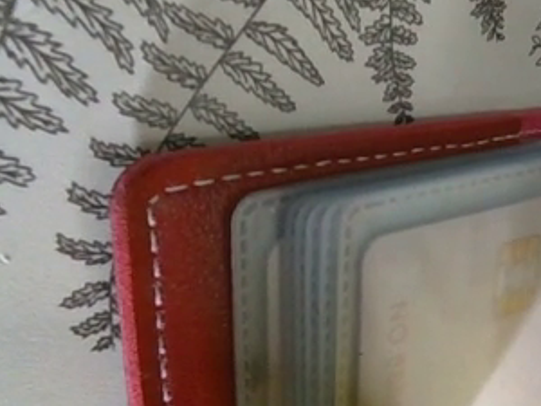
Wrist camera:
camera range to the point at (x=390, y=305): 8.2 cm
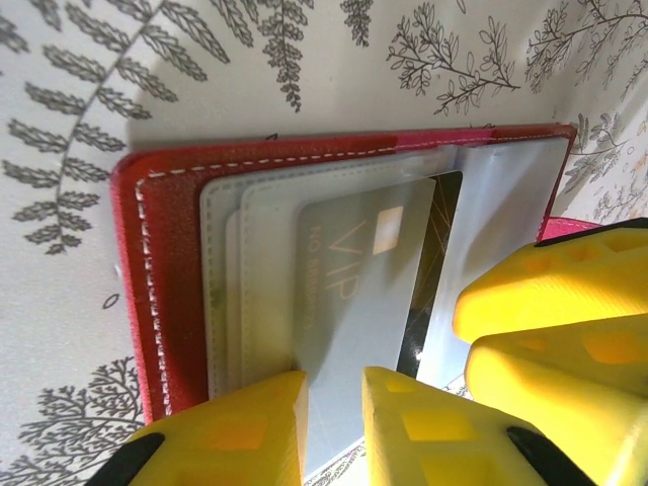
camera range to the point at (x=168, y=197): 6.1 cm
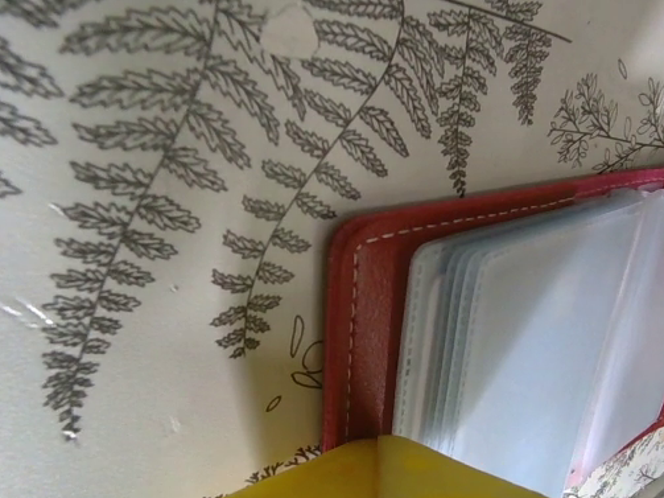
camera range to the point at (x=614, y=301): 11.7 cm
